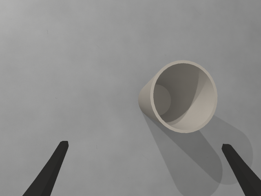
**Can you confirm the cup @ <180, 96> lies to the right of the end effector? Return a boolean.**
True

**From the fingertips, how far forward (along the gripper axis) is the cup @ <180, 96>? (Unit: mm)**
130

